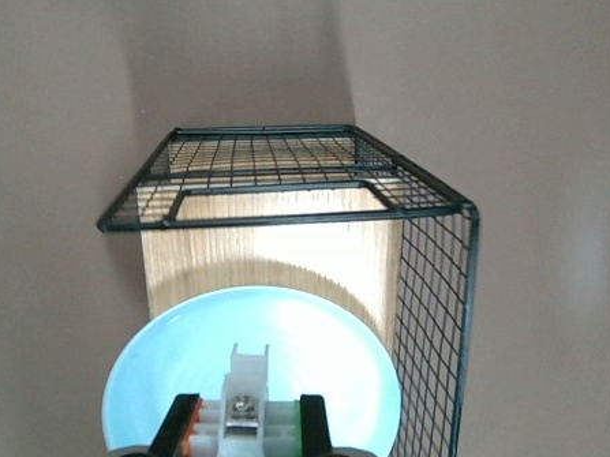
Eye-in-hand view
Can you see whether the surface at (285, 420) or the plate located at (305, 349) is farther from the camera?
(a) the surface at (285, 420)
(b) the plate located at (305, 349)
(b)
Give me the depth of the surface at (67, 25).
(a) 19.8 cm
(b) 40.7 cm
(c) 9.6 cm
(b)
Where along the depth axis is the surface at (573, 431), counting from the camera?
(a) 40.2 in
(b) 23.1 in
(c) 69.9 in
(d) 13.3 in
(b)
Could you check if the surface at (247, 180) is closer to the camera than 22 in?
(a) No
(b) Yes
(b)
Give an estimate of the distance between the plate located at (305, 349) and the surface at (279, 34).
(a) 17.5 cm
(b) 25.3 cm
(b)
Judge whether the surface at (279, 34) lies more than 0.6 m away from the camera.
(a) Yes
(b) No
(b)
